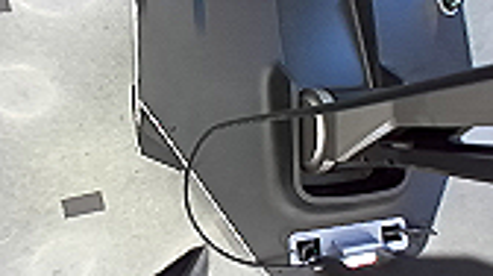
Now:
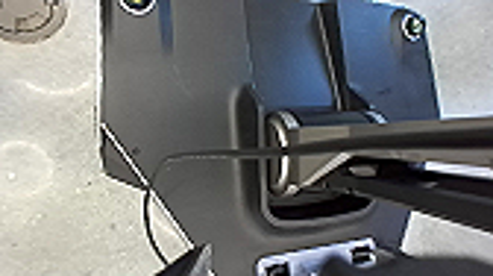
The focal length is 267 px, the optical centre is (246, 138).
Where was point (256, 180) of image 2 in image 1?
[289, 157]
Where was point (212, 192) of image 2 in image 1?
[246, 168]
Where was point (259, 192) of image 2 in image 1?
[292, 169]
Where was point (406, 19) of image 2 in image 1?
out of view
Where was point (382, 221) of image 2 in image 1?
[414, 201]
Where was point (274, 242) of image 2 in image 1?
[306, 218]
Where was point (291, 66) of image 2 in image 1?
[322, 43]
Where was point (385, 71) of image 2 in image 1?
[420, 48]
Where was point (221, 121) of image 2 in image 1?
[253, 99]
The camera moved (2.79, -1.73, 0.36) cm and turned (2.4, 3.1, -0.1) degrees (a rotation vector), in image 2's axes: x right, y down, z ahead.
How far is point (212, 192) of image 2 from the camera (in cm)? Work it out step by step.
In image 1: (246, 168)
Lens distortion: small
Corrected for the turn = (246, 168) rotated by (-2.4, -3.1, 0.1) degrees = (231, 179)
Disparity in x = 231 − 212 = 19 px
Pixels from centre = 231 − 246 = -15 px
Depth = (focal length × move right − pixels from centre × move ahead) / disparity = (267 × 2.79 − (-15) × 0.36) / 19 = (744.93 − (-5.4)) / 19 = 750.33 / 19 = 39.5 cm
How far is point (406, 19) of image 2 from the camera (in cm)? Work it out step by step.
In image 1: out of view, so can't triangulate
Estimated depth ≈ 55.0 cm
